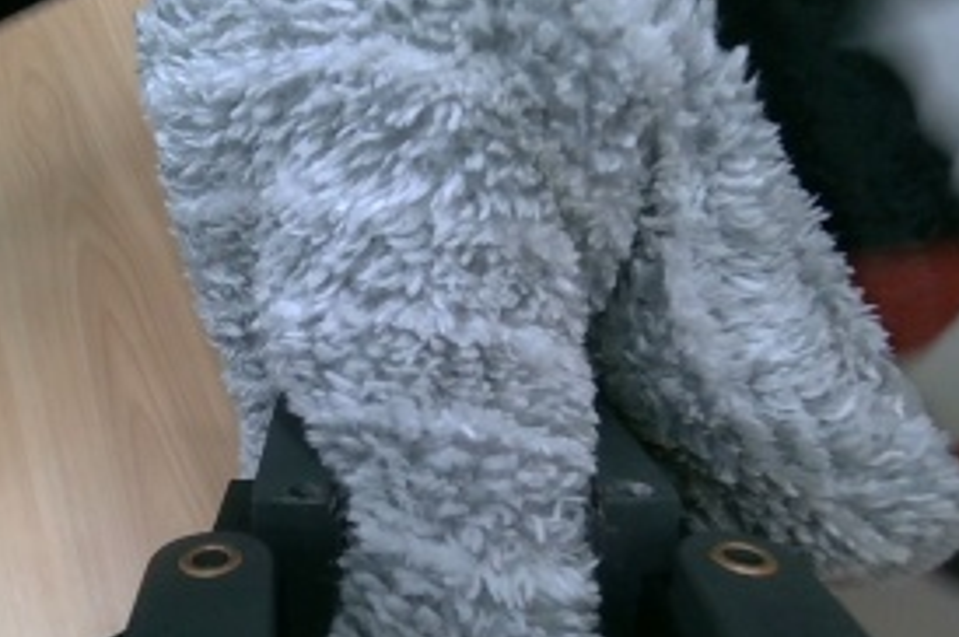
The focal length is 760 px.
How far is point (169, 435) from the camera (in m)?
0.286
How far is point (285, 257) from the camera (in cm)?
7.9
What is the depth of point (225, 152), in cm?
8.1
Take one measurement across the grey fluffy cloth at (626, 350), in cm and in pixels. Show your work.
True size ≈ 7.1 cm
Edges: (247, 426), (858, 304)
Apparent size = √((858 - 247)² + (426 - 304)²) = 623 px
